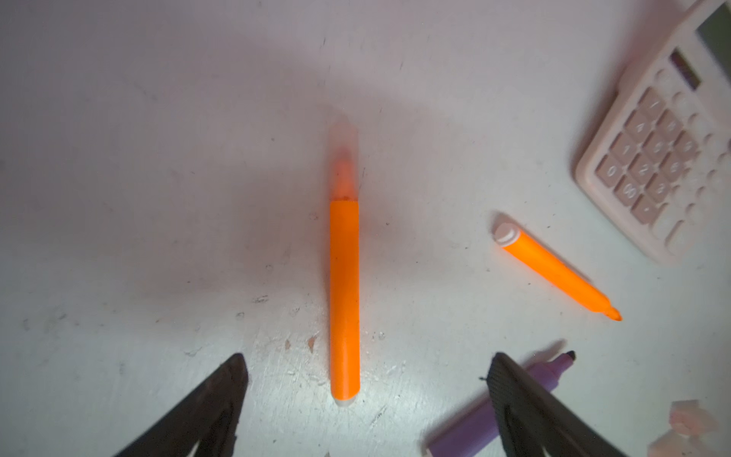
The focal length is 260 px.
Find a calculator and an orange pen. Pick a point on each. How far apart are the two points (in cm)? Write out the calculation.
Calculator: at (653, 167), depth ≈ 17.8 cm
Orange pen: at (343, 134), depth ≈ 13.8 cm
Offset across the image ≈ 21.3 cm
Depth offset = 17.8 − 13.8 = 4.0 cm
Distance = √(offset across the image² + depth offset²) = √(21.3² + 4.0²) = 21.7 cm
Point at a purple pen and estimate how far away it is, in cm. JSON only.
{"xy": [473, 432], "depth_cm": 15.4}
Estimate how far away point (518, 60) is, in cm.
16.6
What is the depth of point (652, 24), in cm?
19.6
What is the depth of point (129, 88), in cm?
11.3
